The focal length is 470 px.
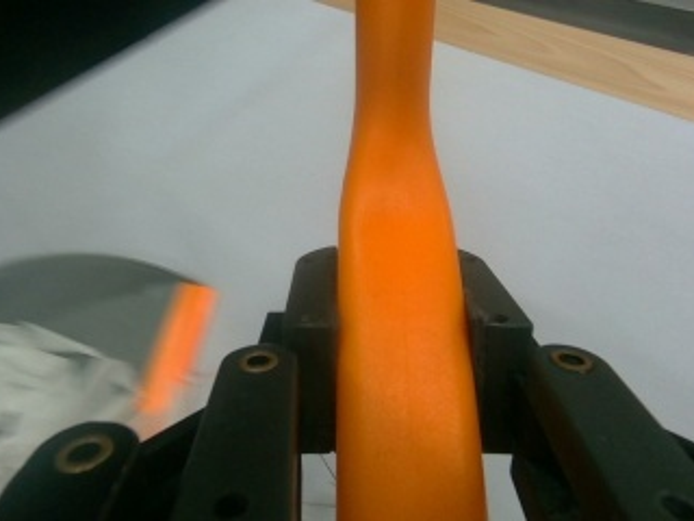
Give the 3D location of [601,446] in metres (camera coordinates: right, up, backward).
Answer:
(0.030, -0.022, -0.054)

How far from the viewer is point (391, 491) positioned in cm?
6.8

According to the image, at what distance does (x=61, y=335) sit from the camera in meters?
0.234

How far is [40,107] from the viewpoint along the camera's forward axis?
0.367 meters

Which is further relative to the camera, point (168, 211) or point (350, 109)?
point (350, 109)

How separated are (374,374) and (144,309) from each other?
0.627 feet

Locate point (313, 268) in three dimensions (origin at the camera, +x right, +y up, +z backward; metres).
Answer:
(-0.007, -0.002, -0.099)

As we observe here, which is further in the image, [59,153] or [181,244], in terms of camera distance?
[59,153]

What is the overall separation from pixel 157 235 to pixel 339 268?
204mm

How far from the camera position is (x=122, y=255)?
264 millimetres

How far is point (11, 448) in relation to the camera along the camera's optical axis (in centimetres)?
20.1

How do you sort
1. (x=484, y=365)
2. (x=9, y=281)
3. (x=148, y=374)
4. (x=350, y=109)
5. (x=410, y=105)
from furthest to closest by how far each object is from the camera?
(x=350, y=109)
(x=9, y=281)
(x=148, y=374)
(x=410, y=105)
(x=484, y=365)

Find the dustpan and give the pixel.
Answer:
(48,289)

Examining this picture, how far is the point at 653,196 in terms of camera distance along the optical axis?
0.783 feet

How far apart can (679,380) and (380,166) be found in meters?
0.159

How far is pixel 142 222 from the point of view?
276mm

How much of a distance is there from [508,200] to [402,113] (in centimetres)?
16.0

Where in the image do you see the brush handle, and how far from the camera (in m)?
(402, 326), 0.082 m

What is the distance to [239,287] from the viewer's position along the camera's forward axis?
0.238 metres
